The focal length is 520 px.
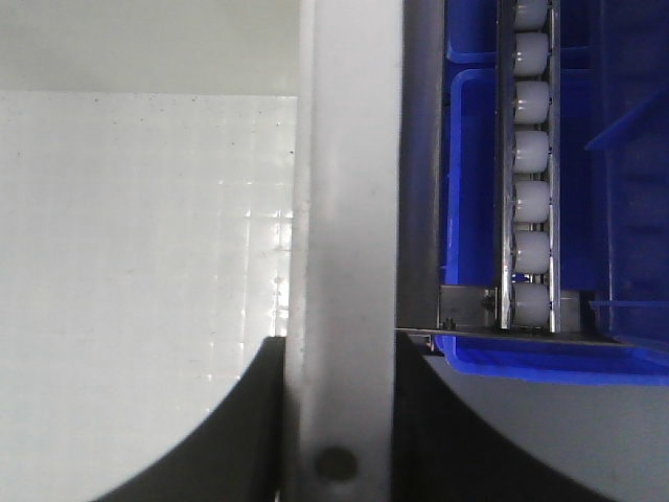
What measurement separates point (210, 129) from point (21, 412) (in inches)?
8.19

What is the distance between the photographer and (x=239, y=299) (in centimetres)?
31.0

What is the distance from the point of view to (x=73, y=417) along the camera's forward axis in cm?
31.3

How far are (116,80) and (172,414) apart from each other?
7.60 inches

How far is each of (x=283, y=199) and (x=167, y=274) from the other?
81 mm

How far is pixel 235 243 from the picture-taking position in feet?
0.971

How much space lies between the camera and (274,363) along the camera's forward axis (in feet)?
0.351

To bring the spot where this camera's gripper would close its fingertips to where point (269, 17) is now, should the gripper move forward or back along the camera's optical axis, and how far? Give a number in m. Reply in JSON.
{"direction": "forward", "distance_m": 0.130}

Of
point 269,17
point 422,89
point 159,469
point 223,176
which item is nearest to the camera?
point 159,469

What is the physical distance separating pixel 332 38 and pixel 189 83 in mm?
224

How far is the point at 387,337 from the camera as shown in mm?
87

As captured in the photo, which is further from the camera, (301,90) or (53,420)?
(53,420)

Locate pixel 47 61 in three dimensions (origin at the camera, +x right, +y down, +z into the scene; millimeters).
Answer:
(-159, -95, 289)

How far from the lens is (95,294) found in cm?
31.0

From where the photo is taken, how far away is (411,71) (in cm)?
35.8

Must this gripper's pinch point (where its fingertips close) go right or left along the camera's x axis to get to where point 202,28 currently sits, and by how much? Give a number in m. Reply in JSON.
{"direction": "left", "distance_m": 0.064}

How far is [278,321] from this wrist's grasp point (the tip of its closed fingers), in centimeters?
22.6

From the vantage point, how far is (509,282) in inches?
14.29

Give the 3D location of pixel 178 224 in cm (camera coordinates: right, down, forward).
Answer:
(-9.0, -0.6, 29.9)

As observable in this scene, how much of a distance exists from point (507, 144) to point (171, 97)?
0.231 meters

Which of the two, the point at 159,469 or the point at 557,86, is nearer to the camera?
the point at 159,469

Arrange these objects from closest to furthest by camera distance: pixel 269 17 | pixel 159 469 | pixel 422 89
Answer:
1. pixel 159 469
2. pixel 269 17
3. pixel 422 89

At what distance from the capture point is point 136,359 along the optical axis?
0.308 m

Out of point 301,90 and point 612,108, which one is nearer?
point 301,90

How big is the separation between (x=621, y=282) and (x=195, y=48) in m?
0.269

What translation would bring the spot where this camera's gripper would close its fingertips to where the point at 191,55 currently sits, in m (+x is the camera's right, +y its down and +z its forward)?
(-0.072, -0.119, 0.141)

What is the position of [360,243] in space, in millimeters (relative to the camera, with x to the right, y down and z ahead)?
(4, 2, 88)
